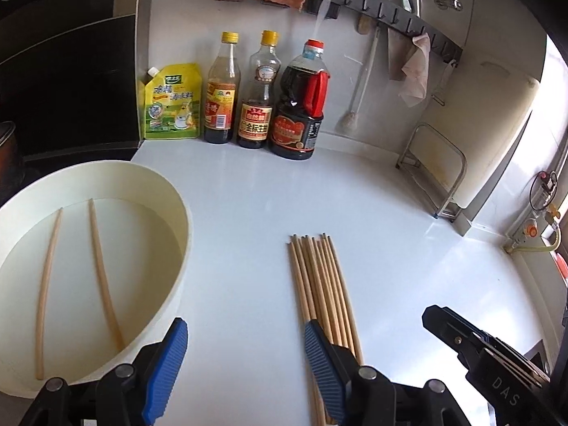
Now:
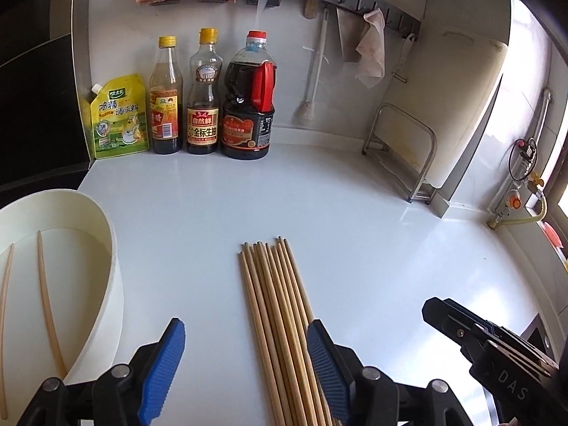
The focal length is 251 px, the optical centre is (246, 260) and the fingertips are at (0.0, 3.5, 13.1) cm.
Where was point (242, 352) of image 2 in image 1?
[286, 332]
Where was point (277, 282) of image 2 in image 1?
[322, 272]
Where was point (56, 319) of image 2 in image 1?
[111, 284]
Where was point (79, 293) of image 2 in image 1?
[137, 261]
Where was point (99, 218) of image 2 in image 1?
[166, 192]
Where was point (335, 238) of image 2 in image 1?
[371, 242]
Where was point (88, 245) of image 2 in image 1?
[147, 218]
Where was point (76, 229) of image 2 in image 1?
[134, 201]
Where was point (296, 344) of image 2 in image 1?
[337, 329]
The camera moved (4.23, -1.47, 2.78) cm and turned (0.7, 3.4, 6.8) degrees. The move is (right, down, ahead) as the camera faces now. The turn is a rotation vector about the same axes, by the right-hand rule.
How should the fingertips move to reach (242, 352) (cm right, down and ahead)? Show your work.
Match in image 1: (286, 332)
Lens distortion: too large to triangulate
Depth ≈ 22.5 cm
Right of the camera ≈ -0.4 cm
Down from the camera ≈ 8.7 cm
From the fingertips = (right, down, depth) - fingertips = (-0.4, 8.7, 22.5) - (0.0, 3.5, 13.1) = (-0.4, 5.2, 9.4) cm
Between the fingers? no
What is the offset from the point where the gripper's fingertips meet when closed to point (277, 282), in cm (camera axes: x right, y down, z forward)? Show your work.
Match in image 1: (322, 272)
Lens distortion: too large to triangulate
Depth ≈ 27.4 cm
Right of the camera = (x - centre x) * depth / focal length = (277 - 246) * 27.4 / 251 = 3.4 cm
Down from the camera = (y - centre y) * depth / focal length = (282 - 260) * 27.4 / 251 = 2.4 cm
From the fingertips = (right, down, depth) - fingertips = (3.4, 2.4, 27.4) - (0.0, 3.5, 13.1) = (3.4, -1.1, 14.3) cm
Between the fingers? no
